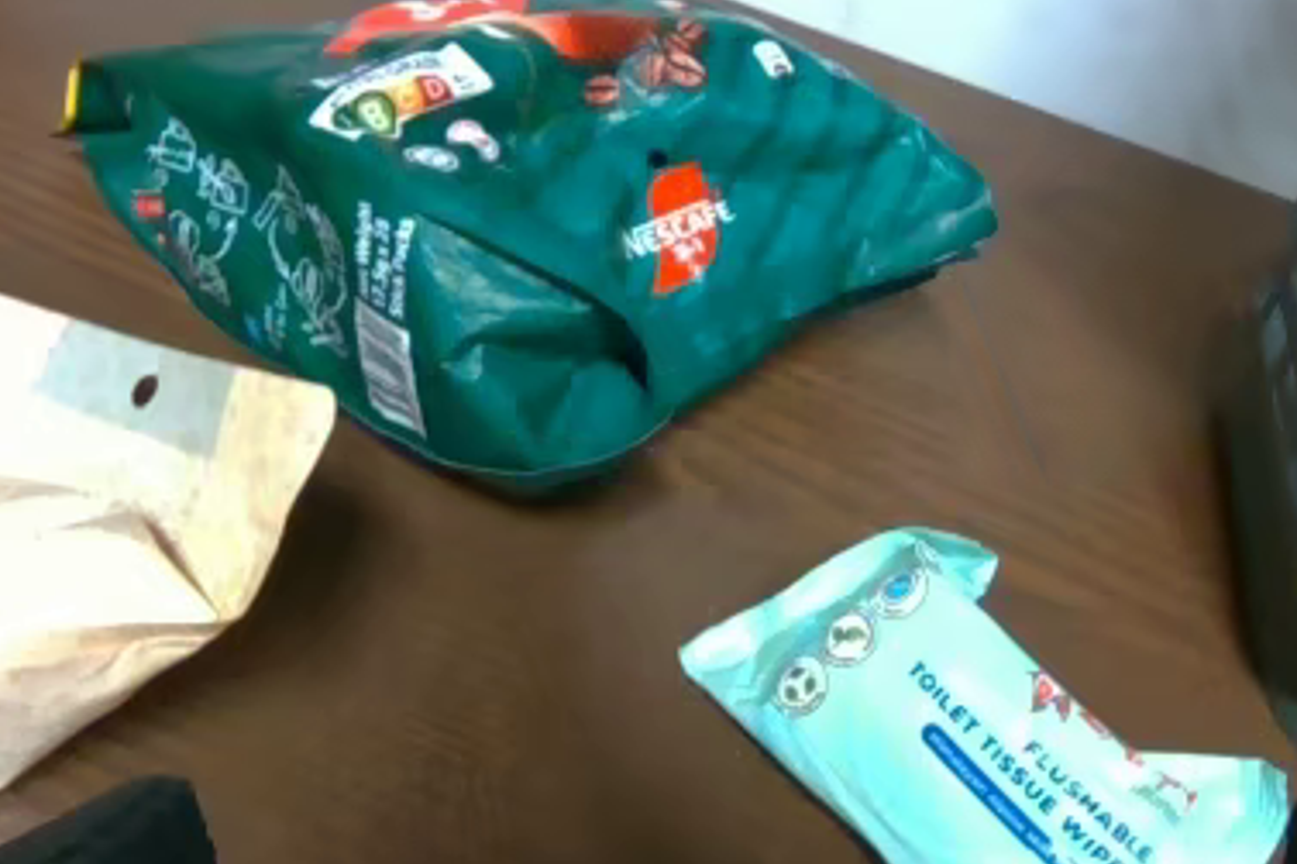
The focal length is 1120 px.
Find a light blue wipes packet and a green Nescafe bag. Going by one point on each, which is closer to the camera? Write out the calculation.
Light blue wipes packet: at (1075, 851), depth ≈ 22.0 cm
Green Nescafe bag: at (510, 201), depth ≈ 27.6 cm
Depths: 22.0 < 27.6
Answer: light blue wipes packet
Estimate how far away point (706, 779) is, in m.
0.26
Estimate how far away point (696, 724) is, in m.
0.27
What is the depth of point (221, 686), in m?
0.24
